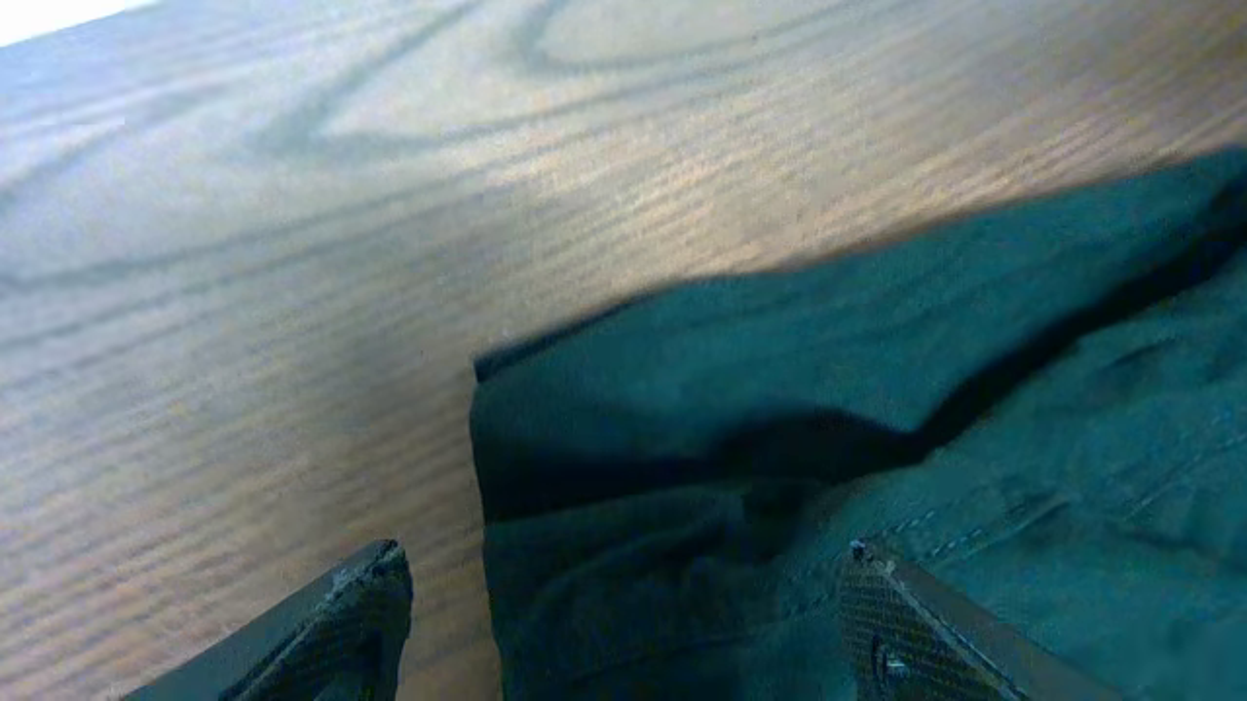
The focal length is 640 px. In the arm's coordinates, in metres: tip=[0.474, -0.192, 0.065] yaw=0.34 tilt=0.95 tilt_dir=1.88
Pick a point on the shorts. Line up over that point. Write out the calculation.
Shorts: at (782, 448)
Where the gripper would land: (615, 612)
Error right in the picture ≈ 0.045 m
Error up in the picture ≈ 0.043 m
Picture right, in the arm's axes = (cos(yaw), sin(yaw)) = (cos(0.34), sin(0.34)) = (0.943, 0.333)
Picture up, in the arm's axes = (-sin(yaw), cos(yaw)) = (-0.333, 0.943)
Move = error right × picture right + error up × picture up = 0.045 × (0.943, 0.333) + 0.043 × (-0.333, 0.943) = (0.028, 0.056) m
Goal = tip + move = (0.474, -0.192) + (0.028, 0.056) = (0.502, -0.136) m
Length of the move = √(0.028² + 0.056²) = 0.063 m
Already lined up (within 0.02 m)? 0.063 ≥ 0.02, so no
